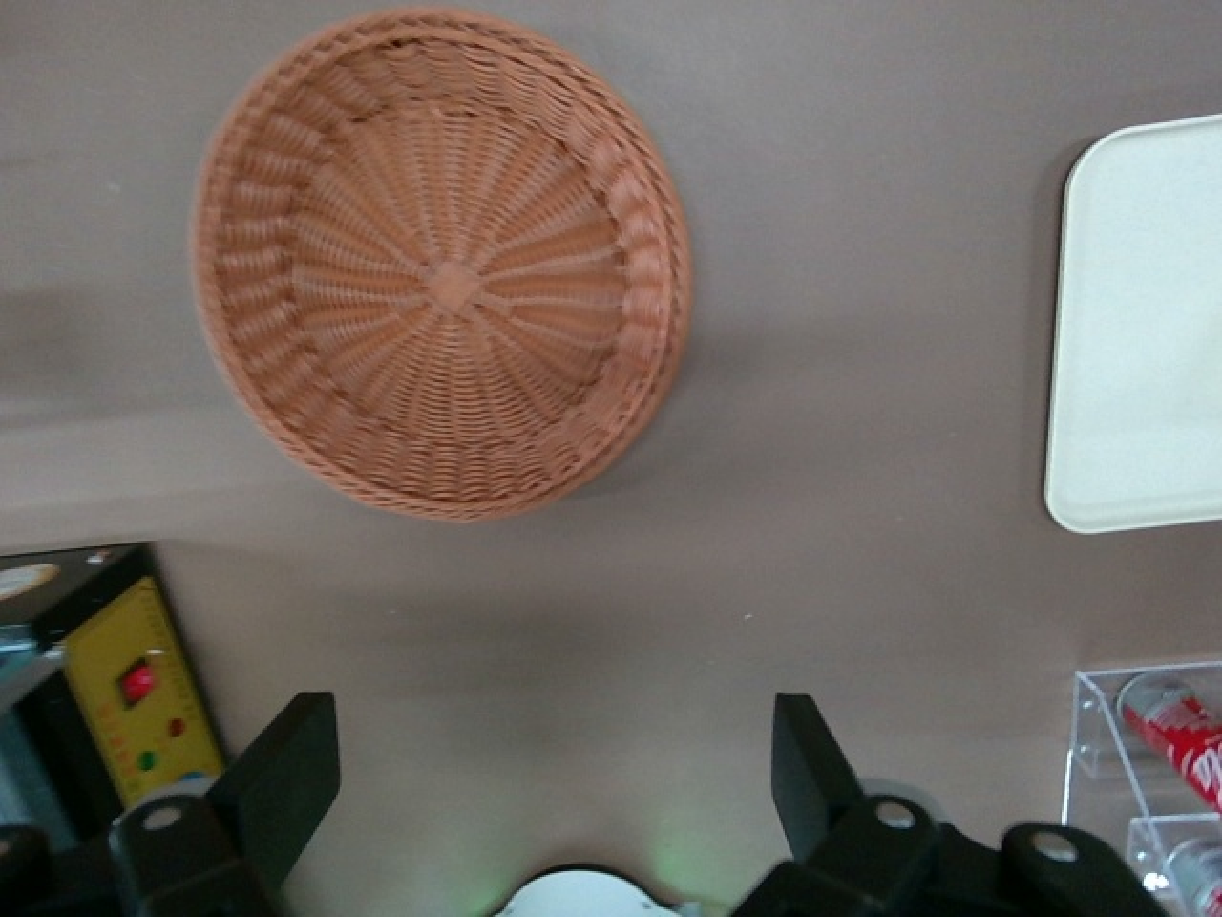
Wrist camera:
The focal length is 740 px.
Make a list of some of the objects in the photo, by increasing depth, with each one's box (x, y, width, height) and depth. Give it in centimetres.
- round wicker basket: [193, 10, 498, 510]; 47.9 cm
- black and yellow box: [0, 544, 223, 302]; 49.4 cm
- white rectangular tray: [1044, 115, 178, 418]; 51.1 cm
- red soda can: [1117, 672, 105, 140]; 54.1 cm
- clear acrylic box: [1062, 663, 160, 254]; 61.4 cm

